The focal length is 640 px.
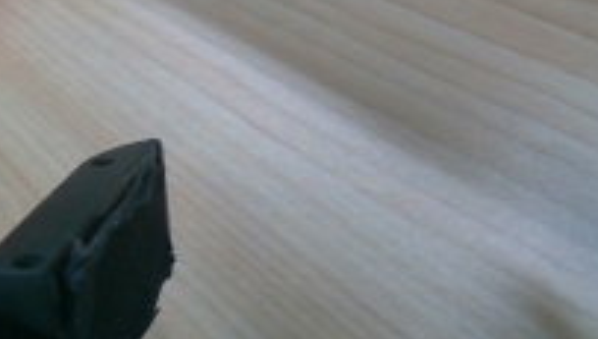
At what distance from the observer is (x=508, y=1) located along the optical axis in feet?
0.488

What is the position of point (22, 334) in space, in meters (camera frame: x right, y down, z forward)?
(-0.027, 0.016, 0.065)

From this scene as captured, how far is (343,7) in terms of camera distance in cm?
15.3

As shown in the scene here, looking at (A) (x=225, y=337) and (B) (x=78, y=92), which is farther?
(B) (x=78, y=92)

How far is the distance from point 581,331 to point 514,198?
0.091 ft

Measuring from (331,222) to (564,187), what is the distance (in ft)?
0.158

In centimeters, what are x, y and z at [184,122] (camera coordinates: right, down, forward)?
(-2.5, -1.1, 14.3)

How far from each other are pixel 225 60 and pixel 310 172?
0.116 feet

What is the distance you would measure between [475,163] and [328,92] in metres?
0.036

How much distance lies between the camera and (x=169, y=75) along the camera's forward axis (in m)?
0.149

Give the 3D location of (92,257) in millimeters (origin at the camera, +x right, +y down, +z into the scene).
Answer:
(-21, 9, 69)

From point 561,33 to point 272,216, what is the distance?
0.079m

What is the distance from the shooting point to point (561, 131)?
0.438ft

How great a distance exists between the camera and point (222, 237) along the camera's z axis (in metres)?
0.131

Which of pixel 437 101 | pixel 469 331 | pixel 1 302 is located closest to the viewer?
pixel 1 302

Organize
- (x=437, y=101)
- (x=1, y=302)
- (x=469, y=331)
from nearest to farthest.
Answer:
1. (x=1, y=302)
2. (x=469, y=331)
3. (x=437, y=101)

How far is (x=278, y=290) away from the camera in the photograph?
0.125 metres

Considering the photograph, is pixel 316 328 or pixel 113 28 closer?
pixel 316 328

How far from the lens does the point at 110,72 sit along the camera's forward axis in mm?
151

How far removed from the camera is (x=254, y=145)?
0.456ft

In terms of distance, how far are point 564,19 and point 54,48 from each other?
0.122 m

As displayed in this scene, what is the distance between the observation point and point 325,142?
5.41 inches
